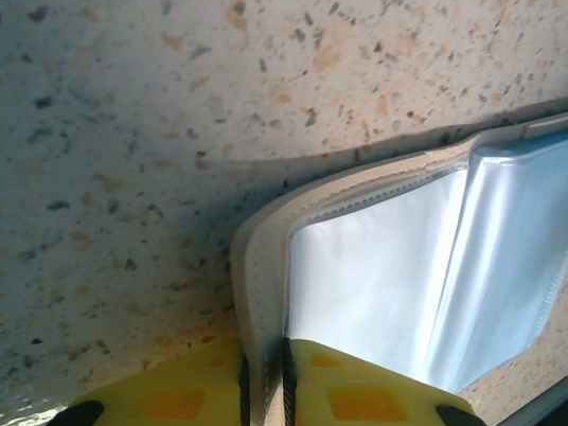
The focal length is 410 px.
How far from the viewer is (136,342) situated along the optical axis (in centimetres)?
8.1

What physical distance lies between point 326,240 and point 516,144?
7.1cm

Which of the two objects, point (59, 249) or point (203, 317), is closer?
point (59, 249)

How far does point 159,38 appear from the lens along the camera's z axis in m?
0.060

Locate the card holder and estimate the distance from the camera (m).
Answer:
(400, 262), 0.108 m

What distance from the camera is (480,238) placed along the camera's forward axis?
124mm

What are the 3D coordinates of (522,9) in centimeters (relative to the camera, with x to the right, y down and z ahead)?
(6.0, -5.2, 10.6)

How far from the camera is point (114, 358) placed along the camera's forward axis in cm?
8.0

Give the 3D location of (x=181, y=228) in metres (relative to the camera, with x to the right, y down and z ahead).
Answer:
(-0.019, 0.003, 0.076)

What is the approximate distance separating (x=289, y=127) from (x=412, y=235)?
0.046 metres

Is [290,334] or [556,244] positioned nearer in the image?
[290,334]

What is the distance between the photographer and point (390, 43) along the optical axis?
0.283 ft

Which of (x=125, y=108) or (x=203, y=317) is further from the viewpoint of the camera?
(x=203, y=317)

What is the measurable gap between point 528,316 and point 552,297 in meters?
0.018

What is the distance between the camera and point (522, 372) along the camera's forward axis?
247mm

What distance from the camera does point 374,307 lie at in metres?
0.109

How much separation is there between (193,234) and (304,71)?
0.037 m

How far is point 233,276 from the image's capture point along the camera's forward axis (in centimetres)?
8.3
